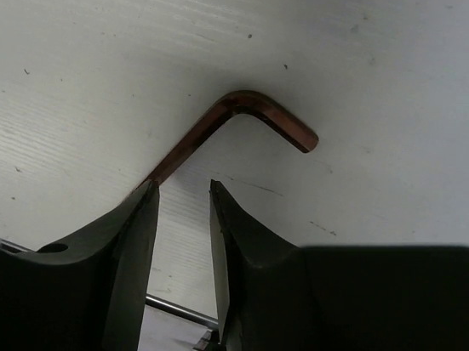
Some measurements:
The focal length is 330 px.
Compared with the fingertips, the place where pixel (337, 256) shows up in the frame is lower.
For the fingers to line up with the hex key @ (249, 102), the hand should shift 3 cm right.
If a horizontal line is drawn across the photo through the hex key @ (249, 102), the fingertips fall below it.
